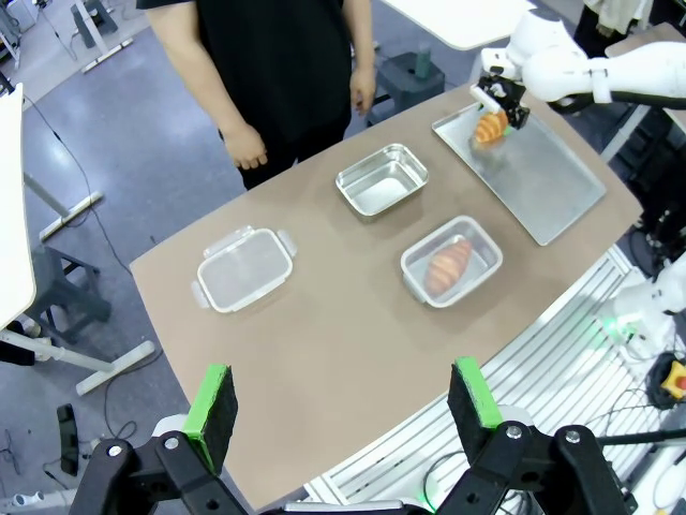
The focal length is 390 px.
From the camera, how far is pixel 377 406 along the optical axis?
68.9cm

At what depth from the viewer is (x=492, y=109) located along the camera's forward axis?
750 mm

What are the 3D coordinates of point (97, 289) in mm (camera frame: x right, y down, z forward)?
(-1250, 131, 1707)

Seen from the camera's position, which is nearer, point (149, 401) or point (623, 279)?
point (623, 279)

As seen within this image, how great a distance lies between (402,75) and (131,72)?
2.05 meters

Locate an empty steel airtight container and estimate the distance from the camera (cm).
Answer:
(383, 180), 87.7 cm

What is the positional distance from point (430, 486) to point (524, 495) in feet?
0.75

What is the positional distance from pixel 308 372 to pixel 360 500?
0.32 metres

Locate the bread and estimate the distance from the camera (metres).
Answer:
(488,129), 0.887 metres

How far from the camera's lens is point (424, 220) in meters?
0.83

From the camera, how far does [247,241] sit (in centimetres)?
81.3

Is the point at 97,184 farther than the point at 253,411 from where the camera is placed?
Yes

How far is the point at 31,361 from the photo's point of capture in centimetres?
151.4

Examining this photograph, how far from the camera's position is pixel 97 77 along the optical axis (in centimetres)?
236.7

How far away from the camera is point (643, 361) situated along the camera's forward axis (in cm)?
80.6

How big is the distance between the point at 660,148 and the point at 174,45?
251.7 cm

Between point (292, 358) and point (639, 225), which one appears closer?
point (292, 358)

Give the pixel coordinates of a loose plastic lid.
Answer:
(244, 281)

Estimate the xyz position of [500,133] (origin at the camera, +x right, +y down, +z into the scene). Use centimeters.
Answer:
(39.8, -32.8, 89.5)

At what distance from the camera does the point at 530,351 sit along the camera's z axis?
0.85m
